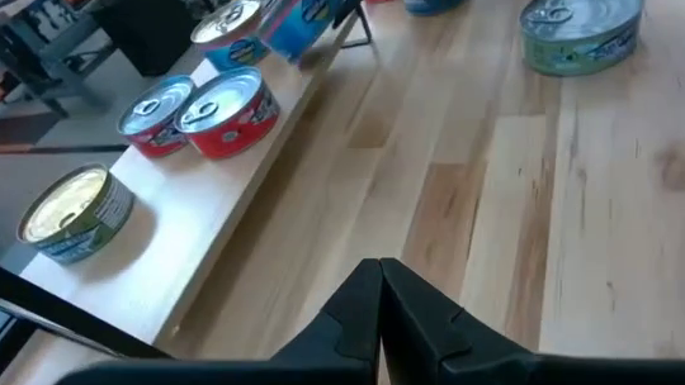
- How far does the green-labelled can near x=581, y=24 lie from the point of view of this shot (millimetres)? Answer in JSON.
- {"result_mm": 309}
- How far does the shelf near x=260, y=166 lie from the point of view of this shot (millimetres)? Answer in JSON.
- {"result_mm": 327}
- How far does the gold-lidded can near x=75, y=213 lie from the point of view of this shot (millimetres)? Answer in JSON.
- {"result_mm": 316}
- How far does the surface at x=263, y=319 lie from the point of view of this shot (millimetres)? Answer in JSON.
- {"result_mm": 280}
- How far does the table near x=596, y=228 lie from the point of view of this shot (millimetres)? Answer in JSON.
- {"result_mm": 233}
